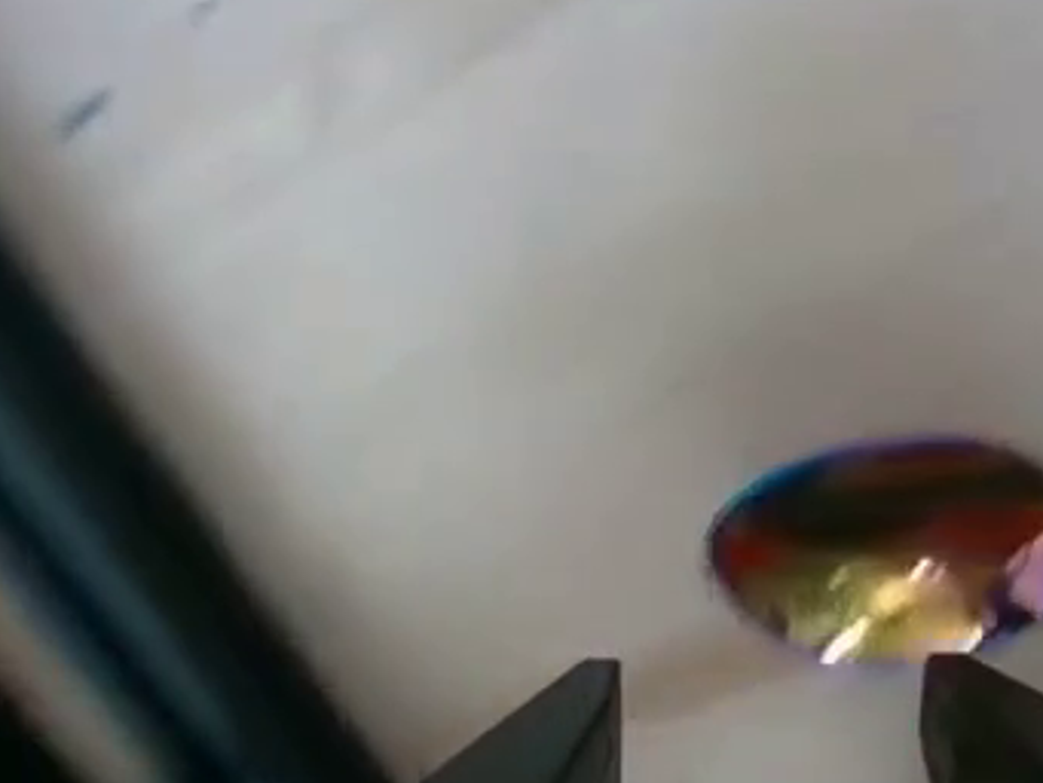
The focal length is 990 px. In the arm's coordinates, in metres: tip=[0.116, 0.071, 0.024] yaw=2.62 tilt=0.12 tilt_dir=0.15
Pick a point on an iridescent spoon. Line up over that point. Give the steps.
Iridescent spoon: at (897, 549)
Going straight down, the gripper lands at: (765, 614)
Offset right in the image ~ 0.016 m
Offset up in the image ~ 0.009 m
Image right, in the arm's axes = (cos(yaw), sin(yaw)) = (cos(2.62), sin(2.62)) = (-0.867, 0.498)
Image up, in the arm's axes = (-sin(yaw), cos(yaw)) = (-0.498, -0.867)
Move = offset right * image right + offset up * image up = 0.016 * (-0.867, 0.498) + 0.009 * (-0.498, -0.867) = (-0.018, 0.000) m
Goal = tip + move = (0.116, 0.071) + (-0.018, 0.000) = (0.098, 0.071) m
Distance to move = sqrt((-0.018)**2 + 0.000**2) = 0.018 m
Lined up already (within 0.02 m)? 0.018 < 0.02, so yes
